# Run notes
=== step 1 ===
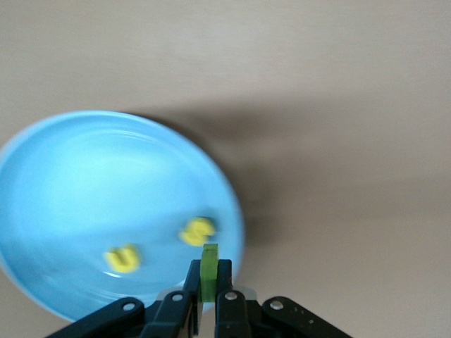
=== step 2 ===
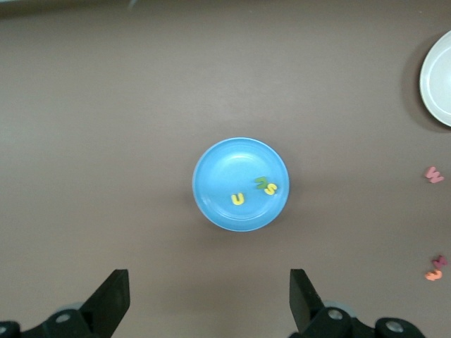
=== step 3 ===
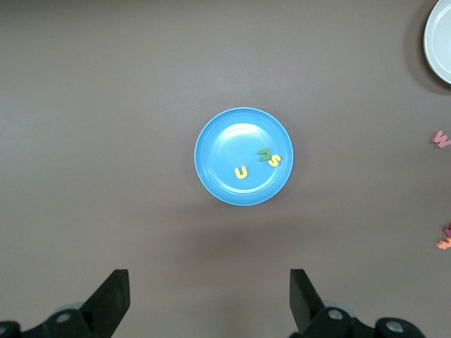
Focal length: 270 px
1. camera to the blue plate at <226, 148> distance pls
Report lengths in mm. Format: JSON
{"estimate_mm": 564}
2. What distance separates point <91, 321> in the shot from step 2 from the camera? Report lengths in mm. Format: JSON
{"estimate_mm": 111}
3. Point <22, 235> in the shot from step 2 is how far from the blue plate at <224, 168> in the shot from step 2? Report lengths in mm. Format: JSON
{"estimate_mm": 497}
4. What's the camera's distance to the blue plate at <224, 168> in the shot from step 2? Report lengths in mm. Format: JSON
{"estimate_mm": 580}
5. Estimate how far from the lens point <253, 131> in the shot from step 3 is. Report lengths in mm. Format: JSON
{"estimate_mm": 557}
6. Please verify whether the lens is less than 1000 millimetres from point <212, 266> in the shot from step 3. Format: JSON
{"estimate": true}
